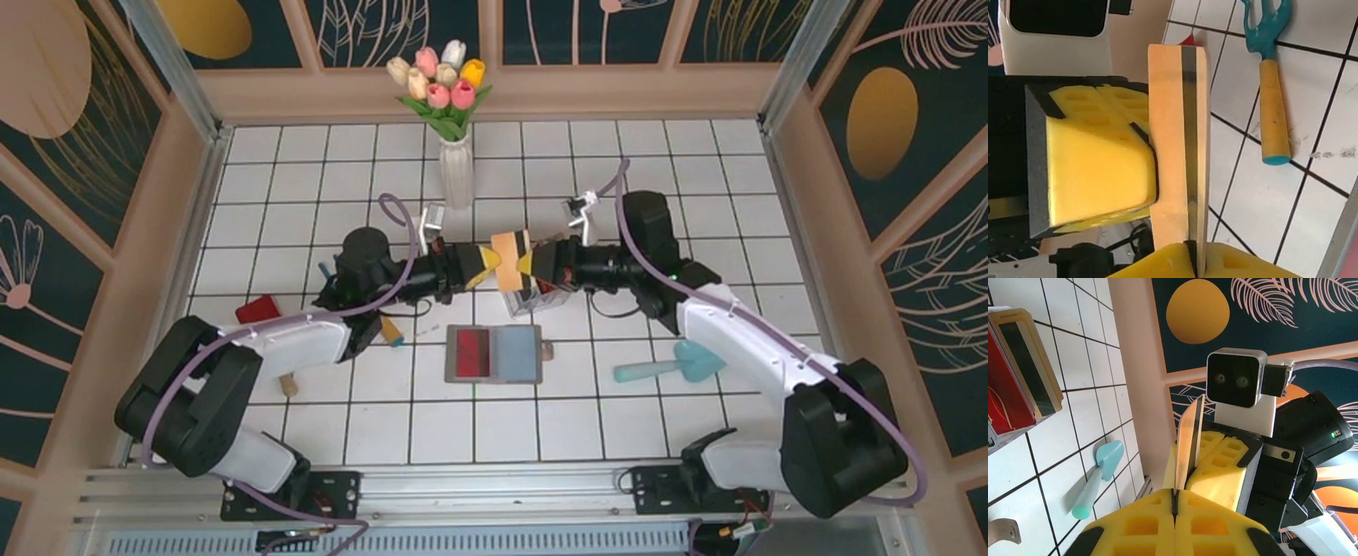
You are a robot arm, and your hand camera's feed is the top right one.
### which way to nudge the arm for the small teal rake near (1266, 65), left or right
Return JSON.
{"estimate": "right"}

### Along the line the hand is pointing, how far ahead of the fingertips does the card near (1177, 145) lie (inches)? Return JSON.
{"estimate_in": 0.8}

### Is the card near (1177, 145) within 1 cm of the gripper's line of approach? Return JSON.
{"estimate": false}

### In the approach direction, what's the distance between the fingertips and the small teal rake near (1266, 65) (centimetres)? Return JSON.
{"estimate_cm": 30.1}

